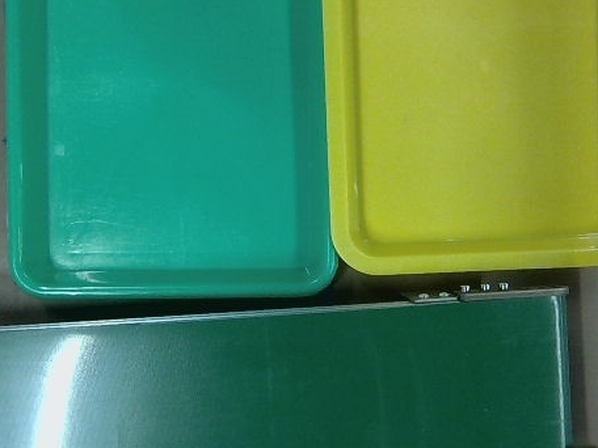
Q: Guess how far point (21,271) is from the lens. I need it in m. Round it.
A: Around 0.48 metres.
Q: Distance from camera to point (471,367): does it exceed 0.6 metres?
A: no
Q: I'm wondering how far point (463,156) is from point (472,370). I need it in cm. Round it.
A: About 18 centimetres.
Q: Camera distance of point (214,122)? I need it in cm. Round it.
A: 50 centimetres.
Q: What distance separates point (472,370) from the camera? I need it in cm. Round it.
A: That's 43 centimetres.
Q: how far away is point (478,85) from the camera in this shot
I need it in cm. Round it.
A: Approximately 50 centimetres.
